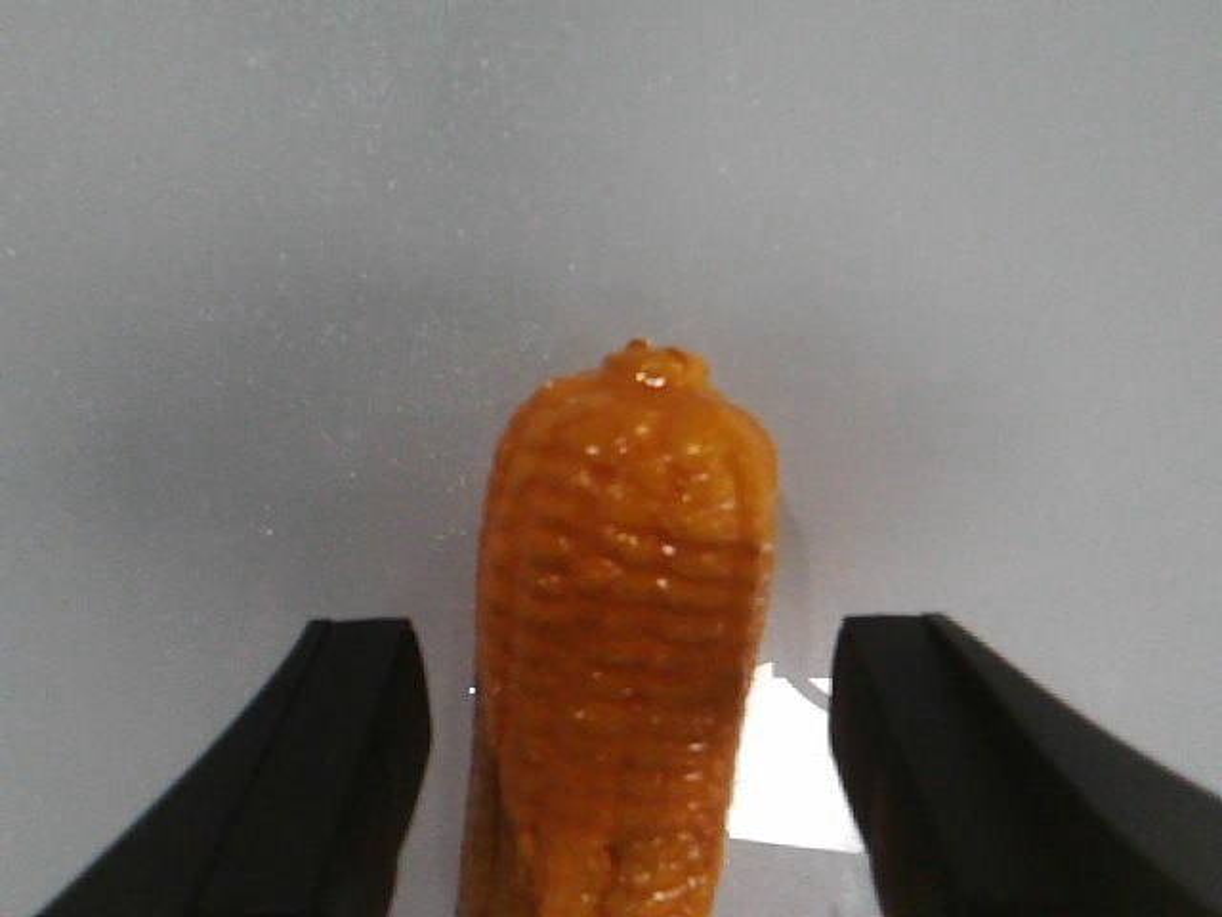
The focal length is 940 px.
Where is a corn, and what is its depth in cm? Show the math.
Location: (625, 549)
Edge pixels: (477, 624), (759, 640)
Size in pixels = sqrt((759 - 477)^2 + (640 - 624)^2) = 282 px
True size ≈ 3.8 cm
Depth = focal length * true size / size in pixels = 940 * 3.8 / 282 = 12.7 cm
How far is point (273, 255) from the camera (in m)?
0.162
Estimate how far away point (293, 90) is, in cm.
16.0
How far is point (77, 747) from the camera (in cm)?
16.7
